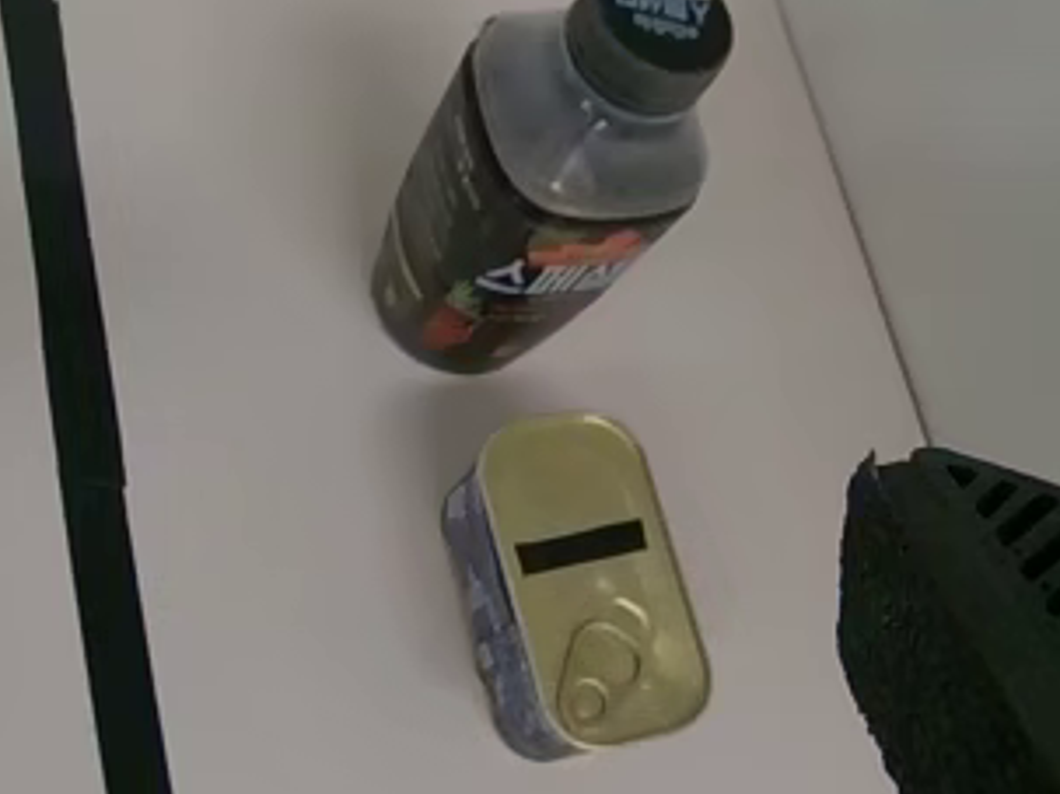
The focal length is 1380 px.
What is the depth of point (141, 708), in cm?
39.7
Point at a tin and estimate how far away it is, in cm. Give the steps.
Location: (575, 585)
Opposite edges: (519, 420), (616, 745)
Apparent size = sqrt((616 - 519)^2 + (745 - 420)^2) = 339 px
Physical size: about 10.0 cm
Distance = focal length * physical size / apparent size = 1380 * 10.0 / 339 = 40.7 cm
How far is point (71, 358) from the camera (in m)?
0.430
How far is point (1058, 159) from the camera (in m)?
0.466
